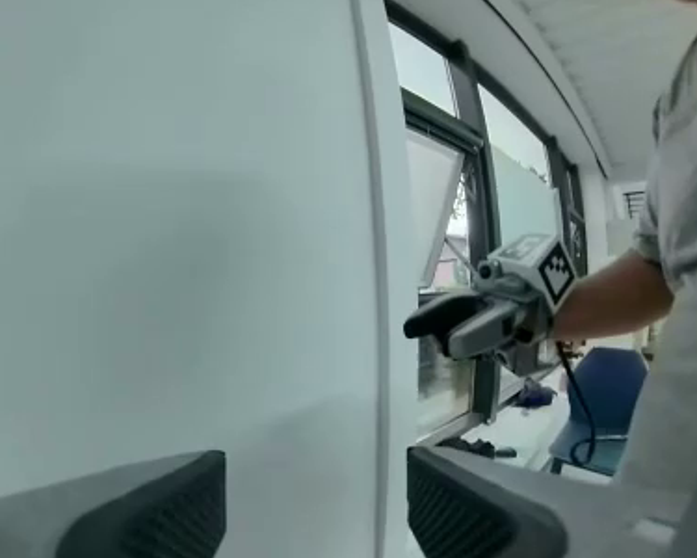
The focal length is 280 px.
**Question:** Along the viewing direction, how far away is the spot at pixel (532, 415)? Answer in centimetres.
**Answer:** approximately 138.7 centimetres

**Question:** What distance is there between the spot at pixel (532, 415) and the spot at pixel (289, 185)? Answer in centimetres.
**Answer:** approximately 178.1 centimetres

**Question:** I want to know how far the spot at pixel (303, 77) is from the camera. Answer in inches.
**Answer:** approximately 19.2 inches

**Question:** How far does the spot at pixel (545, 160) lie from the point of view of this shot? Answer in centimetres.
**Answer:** approximately 243.5 centimetres

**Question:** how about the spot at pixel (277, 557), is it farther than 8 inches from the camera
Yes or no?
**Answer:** yes

